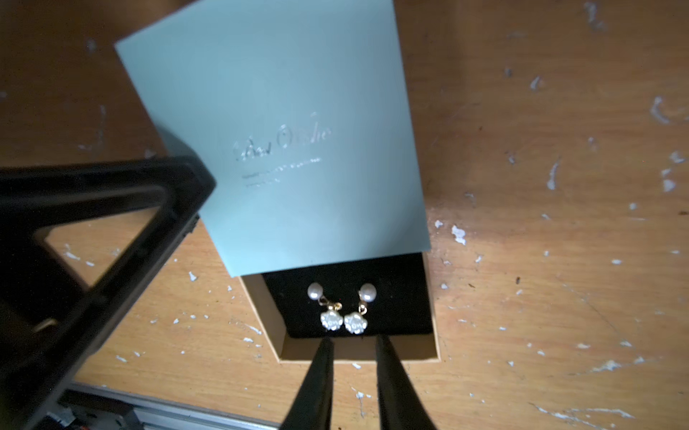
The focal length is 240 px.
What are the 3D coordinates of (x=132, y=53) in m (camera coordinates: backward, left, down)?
(-0.080, 0.071, -0.050)

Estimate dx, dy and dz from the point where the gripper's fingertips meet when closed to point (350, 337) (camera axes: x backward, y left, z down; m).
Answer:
(-0.039, 0.003, 0.013)

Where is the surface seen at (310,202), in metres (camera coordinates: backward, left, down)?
(-0.091, 0.013, -0.004)

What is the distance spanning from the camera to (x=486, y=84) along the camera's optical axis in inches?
3.82

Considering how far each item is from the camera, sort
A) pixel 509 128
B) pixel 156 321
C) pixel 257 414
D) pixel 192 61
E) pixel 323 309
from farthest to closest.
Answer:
pixel 257 414 > pixel 156 321 > pixel 323 309 > pixel 509 128 > pixel 192 61

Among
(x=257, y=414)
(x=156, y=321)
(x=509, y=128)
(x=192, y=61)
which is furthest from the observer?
(x=257, y=414)

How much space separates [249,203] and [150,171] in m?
0.032

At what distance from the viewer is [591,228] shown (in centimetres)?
11.1

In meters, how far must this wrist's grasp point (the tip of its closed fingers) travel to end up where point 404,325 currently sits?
0.040

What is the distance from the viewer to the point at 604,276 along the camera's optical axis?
0.388 feet

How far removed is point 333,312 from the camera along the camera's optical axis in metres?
0.126

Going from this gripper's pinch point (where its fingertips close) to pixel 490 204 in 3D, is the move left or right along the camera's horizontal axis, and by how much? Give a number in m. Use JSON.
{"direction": "right", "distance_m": 0.064}

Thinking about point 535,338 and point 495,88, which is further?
point 535,338

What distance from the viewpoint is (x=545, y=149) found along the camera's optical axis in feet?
0.335

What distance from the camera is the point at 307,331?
0.456 ft

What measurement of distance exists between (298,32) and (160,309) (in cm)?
21.4

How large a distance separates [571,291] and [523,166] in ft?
0.232

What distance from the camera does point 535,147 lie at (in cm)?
10.2

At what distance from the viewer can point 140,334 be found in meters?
0.208

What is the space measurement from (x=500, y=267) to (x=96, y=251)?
0.269 meters

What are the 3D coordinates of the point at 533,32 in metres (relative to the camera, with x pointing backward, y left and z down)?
(-0.088, -0.069, -0.062)

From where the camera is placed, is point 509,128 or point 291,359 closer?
point 509,128

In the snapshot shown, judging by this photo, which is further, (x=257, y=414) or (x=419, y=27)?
(x=257, y=414)

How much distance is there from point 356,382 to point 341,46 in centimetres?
19.9

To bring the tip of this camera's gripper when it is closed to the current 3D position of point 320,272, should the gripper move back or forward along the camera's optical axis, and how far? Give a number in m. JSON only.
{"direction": "forward", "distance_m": 0.025}

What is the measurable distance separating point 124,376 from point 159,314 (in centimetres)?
11.4

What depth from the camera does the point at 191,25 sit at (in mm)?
74
